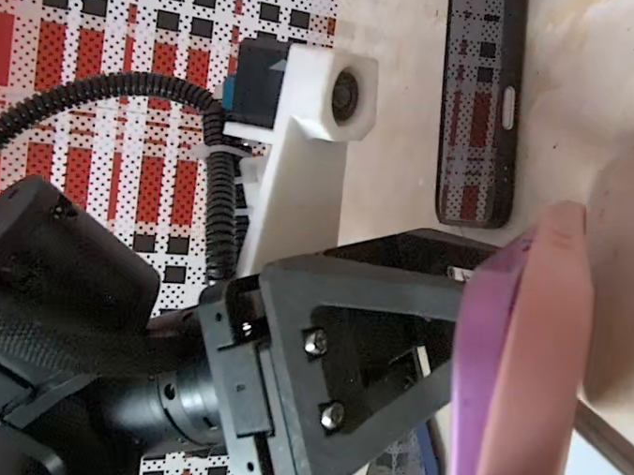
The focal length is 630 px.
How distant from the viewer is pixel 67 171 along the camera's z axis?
730mm

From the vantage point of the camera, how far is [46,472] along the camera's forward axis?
0.942 feet

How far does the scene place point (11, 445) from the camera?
0.935 ft

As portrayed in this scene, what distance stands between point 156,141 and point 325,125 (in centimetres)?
54.4

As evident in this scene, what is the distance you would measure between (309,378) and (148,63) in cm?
59.1

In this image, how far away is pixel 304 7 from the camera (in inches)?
29.24

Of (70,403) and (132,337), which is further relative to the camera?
(70,403)

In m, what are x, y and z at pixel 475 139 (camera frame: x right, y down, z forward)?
(0.077, -0.045, 0.296)

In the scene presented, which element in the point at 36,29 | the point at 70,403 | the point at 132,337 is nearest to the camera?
the point at 132,337

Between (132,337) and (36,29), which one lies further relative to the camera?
(36,29)

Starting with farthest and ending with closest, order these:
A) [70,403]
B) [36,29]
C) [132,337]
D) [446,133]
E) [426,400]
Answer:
[36,29] → [446,133] → [70,403] → [132,337] → [426,400]

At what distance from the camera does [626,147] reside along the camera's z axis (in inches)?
7.76

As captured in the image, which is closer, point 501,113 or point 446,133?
point 501,113

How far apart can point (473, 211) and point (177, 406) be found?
0.146m

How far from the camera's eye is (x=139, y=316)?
270 millimetres

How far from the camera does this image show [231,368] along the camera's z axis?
0.217m

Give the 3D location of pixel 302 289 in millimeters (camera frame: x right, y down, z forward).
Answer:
(-3, 14, 201)

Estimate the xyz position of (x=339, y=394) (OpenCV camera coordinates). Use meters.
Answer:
(0.009, 0.045, 0.204)

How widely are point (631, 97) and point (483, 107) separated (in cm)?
9.8

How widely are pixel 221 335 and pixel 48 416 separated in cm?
10.2

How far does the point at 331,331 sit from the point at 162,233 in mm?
578

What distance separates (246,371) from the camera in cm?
21.3

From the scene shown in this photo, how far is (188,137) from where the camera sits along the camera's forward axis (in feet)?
2.443
